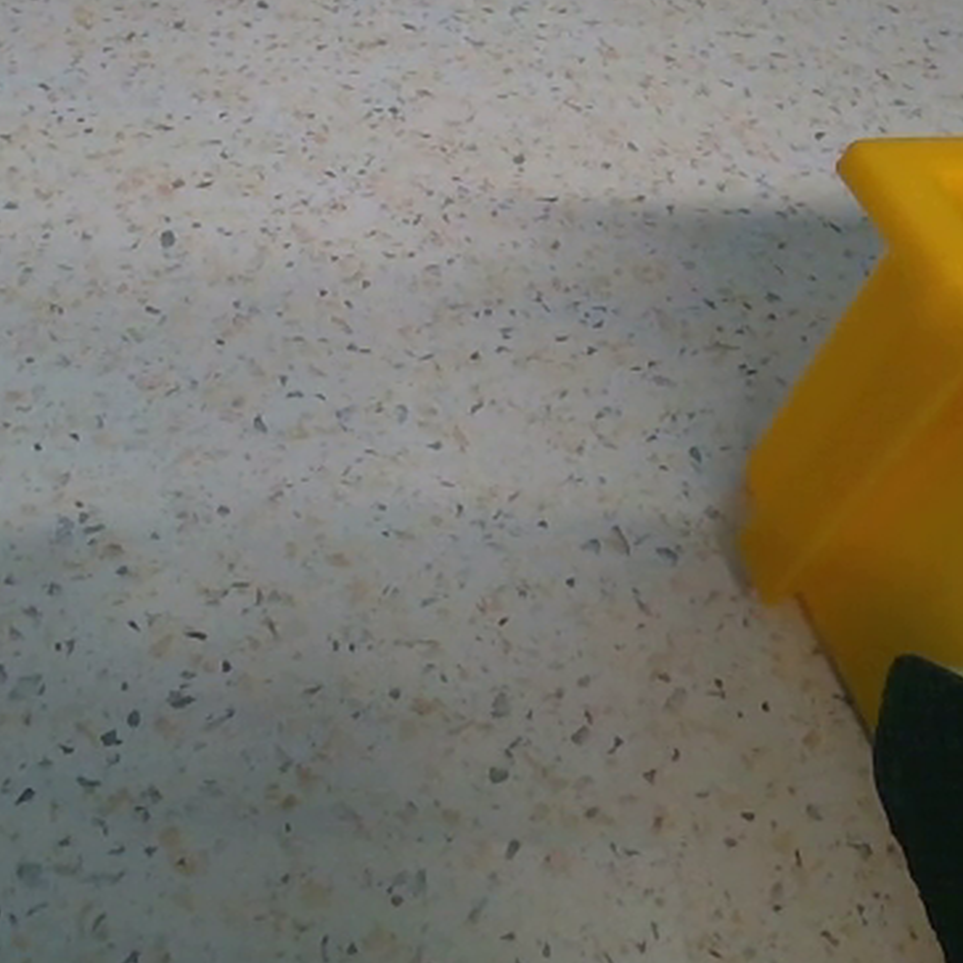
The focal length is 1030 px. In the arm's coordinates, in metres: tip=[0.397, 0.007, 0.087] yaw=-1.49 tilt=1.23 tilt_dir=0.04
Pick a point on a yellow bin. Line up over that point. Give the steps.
Yellow bin: at (956, 503)
Spot straight below the gripper: (324, 936)
Error right in the image ≈ 0.082 m
Error up in the image ≈ 0.045 m
Image right, in the arm's axes = (cos(yaw), sin(yaw)) = (cos(-1.49), sin(-1.49)) = (0.081, -0.997)
Image up, in the arm's axes = (-sin(yaw), cos(yaw)) = (0.997, 0.081)
Move = error right · image right + error up · image up = 0.082 · (0.081, -0.997) + 0.045 · (0.997, 0.081) = (0.052, -0.078) m
Goal = tip + move = (0.397, 0.007) + (0.052, -0.078) = (0.449, -0.071) m
Distance to move = √(0.052² + (-0.078)²) = 0.094 m
Already lined up (within 0.02 m)? 0.094 ≥ 0.02, so no
